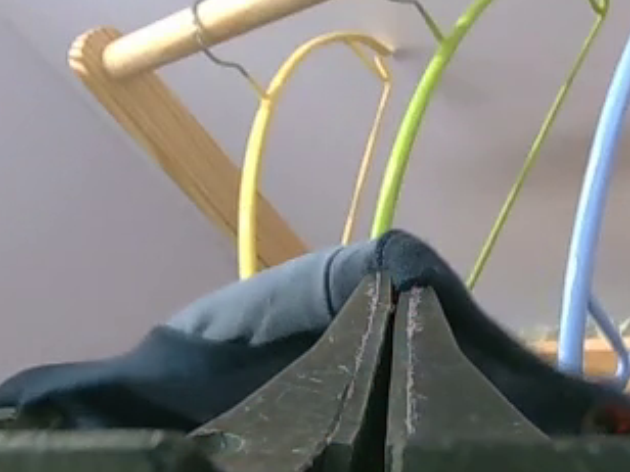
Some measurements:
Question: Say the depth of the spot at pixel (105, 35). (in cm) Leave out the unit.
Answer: 60.0

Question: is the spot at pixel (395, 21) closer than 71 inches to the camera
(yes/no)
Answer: Yes

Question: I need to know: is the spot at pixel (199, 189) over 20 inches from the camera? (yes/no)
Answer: Yes

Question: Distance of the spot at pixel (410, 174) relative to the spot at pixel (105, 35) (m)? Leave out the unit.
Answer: 0.385

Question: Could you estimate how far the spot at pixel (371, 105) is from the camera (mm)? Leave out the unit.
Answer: 825

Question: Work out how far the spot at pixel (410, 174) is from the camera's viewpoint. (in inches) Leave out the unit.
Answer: 34.5

